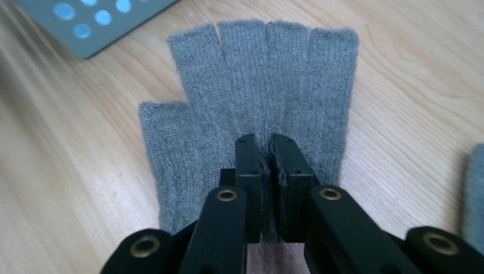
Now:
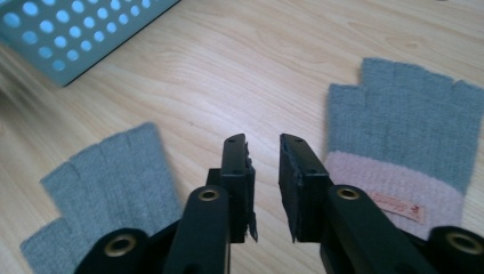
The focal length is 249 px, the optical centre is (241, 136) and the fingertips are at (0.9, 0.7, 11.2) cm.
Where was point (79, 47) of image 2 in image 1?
[113, 7]
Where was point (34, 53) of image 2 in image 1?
[49, 11]
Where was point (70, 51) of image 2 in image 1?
[100, 12]
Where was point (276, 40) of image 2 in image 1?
[394, 47]
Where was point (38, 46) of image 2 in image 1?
[54, 2]
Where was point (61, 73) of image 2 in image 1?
[83, 41]
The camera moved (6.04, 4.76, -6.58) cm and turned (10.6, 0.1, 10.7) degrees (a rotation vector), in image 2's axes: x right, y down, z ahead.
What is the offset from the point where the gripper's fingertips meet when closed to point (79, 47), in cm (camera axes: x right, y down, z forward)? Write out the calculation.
Same point in image 1: (113, 7)
Lens distortion: small
Without the rotation = (113, 7) rotated by (-10.6, -0.1, -10.7) degrees = (105, 84)
Shift in y = 84 - 47 = 37 px
Pixels from centre = 84 - 136 = -52 px
Depth = (focal length * move down - pixels from centre * move ahead) / shift = (249 * 4.76 - (-52) * (-6.58)) / 37 = (1185.24 - 342.16) / 37 = 843.08 / 37 = 22.8 cm
Right of the camera: about -15.0 cm
Down from the camera: about -8.3 cm
Offset = (right, down, depth) - fingertips = (-15.0, -8.3, 22.8) - (0.9, 0.7, 11.2) = (-15.9, -9.0, 11.6) cm
Between the fingers? no
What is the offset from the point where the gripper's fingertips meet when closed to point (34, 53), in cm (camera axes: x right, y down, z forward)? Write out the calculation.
Same point in image 1: (49, 11)
Lens distortion: small
Without the rotation = (49, 11) rotated by (-10.6, -0.1, -10.7) degrees = (45, 99)
Shift in y = 99 - 53 = 46 px
Pixels from centre = 99 - 136 = -37 px
Depth = (focal length * move down - pixels from centre * move ahead) / shift = (249 * 4.76 - (-37) * (-6.58)) / 46 = (1185.24 - 243.46) / 46 = 941.78 / 46 = 20.5 cm
Right of the camera: about -17.2 cm
Down from the camera: about -7.0 cm
Offset = (right, down, depth) - fingertips = (-17.2, -7.0, 20.5) - (0.9, 0.7, 11.2) = (-18.1, -7.7, 9.3) cm
Between the fingers? no
